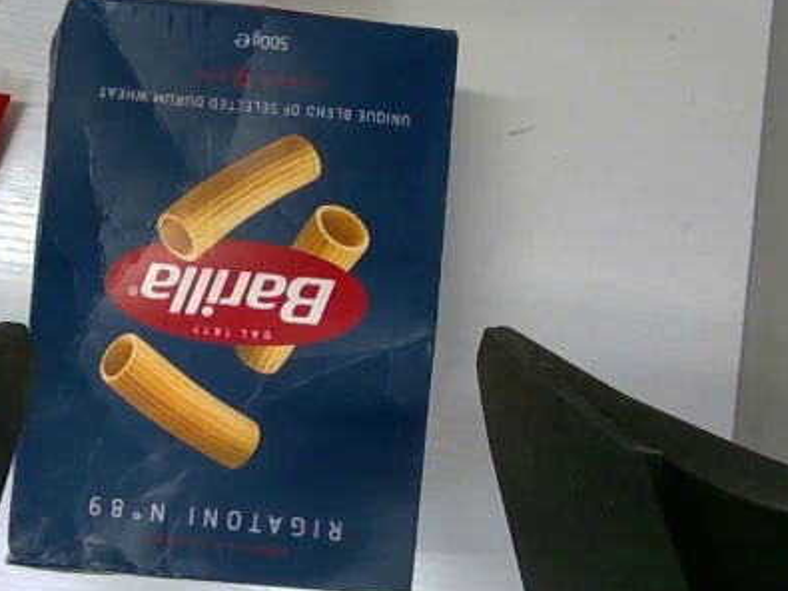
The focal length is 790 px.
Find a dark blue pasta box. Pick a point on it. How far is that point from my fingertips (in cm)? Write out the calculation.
Where the fingertips would meet: at (252, 340), depth ≈ 14.9 cm
Dark blue pasta box: at (236, 304), depth ≈ 26.7 cm
Forward = object depth - fingertip depth = 26.7 - 14.9 = 11.8 cm
Right of the fingertips ≈ -1.0 cm
Down from the fingertips ≈ 0.3 cm
Total distance = √(forward² + right² + down²) = √(11.8² + (-1.0)² + 0.3²) = 11.8 cm
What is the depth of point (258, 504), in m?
0.265
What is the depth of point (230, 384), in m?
0.267
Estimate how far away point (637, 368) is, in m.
0.347
